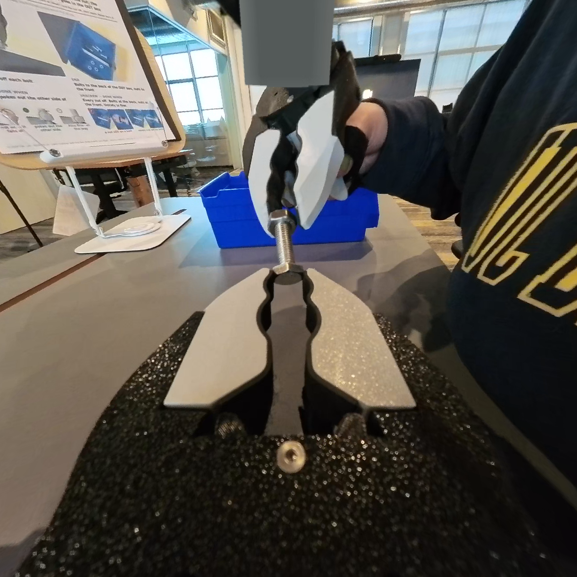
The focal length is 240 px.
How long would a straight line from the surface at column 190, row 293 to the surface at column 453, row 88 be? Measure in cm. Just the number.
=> 706.8
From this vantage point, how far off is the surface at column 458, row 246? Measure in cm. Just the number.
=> 42.6
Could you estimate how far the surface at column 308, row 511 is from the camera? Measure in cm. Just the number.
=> 4.3
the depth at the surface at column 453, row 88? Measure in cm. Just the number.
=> 492.6
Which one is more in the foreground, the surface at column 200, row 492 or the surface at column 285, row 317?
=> surface at column 200, row 492
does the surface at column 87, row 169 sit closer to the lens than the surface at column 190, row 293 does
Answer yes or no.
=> No.
